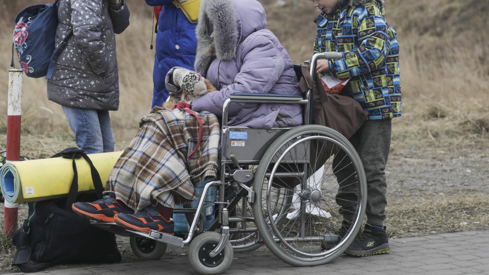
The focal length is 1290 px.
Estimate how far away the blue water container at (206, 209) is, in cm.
731.2
